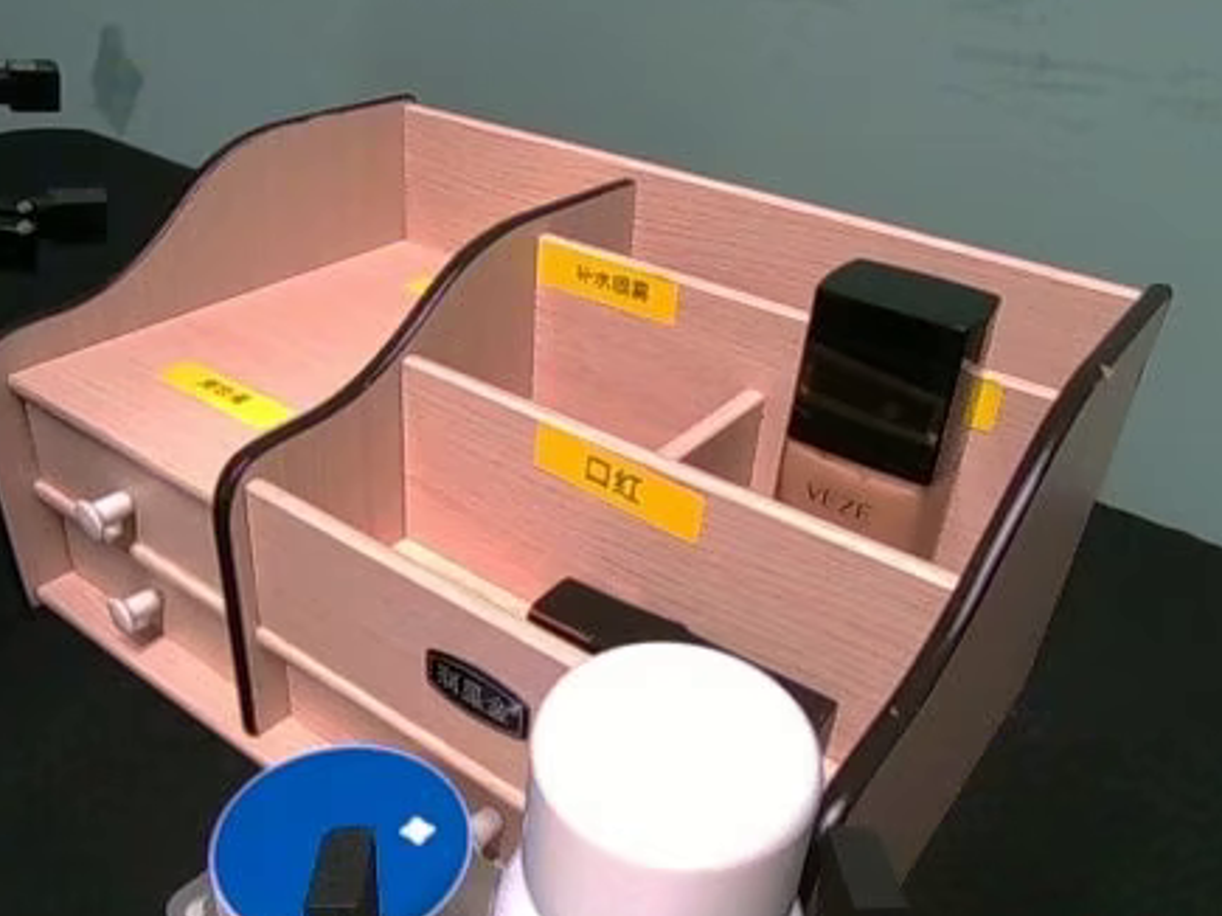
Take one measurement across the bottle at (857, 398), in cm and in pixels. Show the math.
Real size ≈ 4.0 cm
Opposite edges: (799, 384), (966, 424)
Size in pixels = √((966 − 799)² + (424 − 384)²) = 172 px
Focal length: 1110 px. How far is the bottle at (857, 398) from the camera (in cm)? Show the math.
Depth = focal length × real size ÷ size in pixels = 1110 × 4.0 ÷ 172 = 25.8 cm
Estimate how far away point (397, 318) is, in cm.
39.0
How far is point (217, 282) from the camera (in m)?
0.388
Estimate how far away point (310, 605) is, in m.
0.283
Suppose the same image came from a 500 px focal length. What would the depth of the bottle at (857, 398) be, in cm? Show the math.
Depth = focal length × real size ÷ size in pixels = 500 × 4.0 ÷ 172 = 11.6 cm
